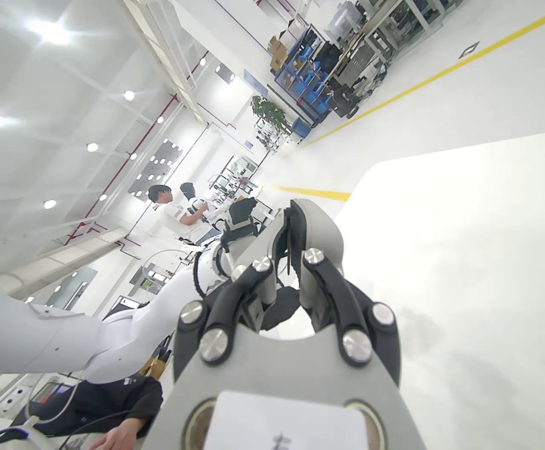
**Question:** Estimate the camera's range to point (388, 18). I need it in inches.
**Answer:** 122.6 in

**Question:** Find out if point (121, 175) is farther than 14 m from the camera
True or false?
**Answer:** False

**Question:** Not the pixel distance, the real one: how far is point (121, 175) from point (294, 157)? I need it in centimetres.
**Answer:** 516.7 cm

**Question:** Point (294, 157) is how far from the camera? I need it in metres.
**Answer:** 5.121 m

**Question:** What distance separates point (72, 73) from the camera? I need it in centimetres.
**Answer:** 334.1 cm

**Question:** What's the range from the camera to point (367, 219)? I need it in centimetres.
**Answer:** 50.1 cm

